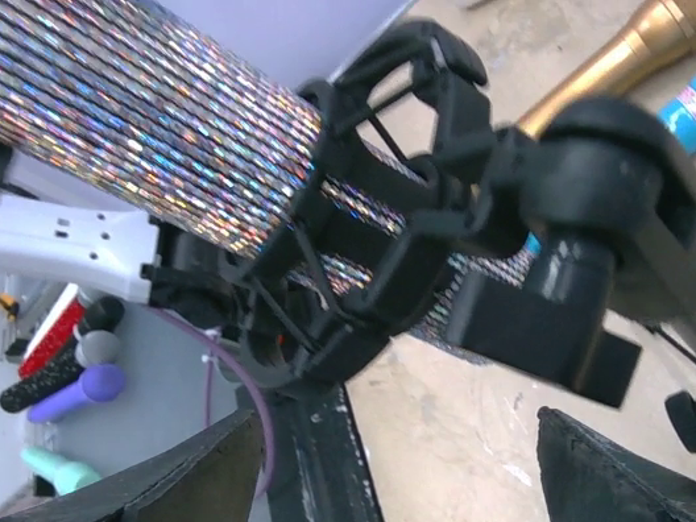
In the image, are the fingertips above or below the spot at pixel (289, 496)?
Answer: Above
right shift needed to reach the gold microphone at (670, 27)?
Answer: Yep
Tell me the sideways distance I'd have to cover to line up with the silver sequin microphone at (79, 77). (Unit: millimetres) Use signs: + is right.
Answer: -52
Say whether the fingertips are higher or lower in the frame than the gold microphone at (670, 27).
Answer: Lower
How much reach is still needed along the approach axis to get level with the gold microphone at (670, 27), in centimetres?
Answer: 31
